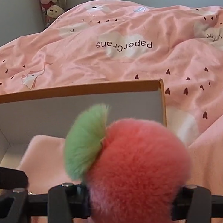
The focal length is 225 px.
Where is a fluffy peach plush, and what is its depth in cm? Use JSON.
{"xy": [138, 176], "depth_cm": 9.6}
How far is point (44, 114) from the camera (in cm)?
33.8
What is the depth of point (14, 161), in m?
0.360
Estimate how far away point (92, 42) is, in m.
0.648
